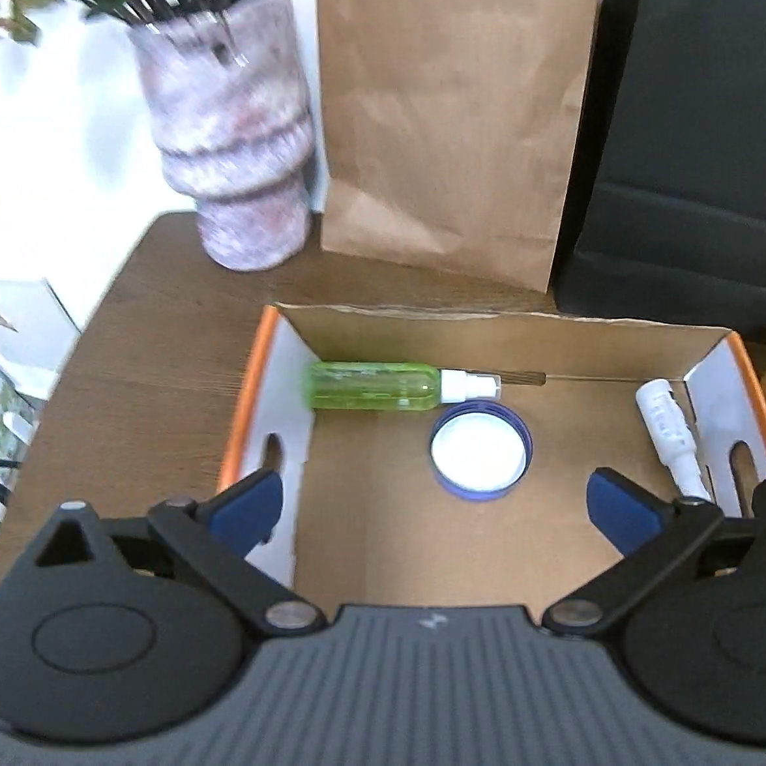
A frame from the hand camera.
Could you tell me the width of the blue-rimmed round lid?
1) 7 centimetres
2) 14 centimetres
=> 1)
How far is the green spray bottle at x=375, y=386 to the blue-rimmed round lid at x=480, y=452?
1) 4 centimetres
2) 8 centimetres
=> 2)
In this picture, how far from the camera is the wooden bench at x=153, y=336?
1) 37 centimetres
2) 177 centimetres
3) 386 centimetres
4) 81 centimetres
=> 1)
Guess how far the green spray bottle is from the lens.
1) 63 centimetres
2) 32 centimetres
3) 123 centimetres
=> 2)
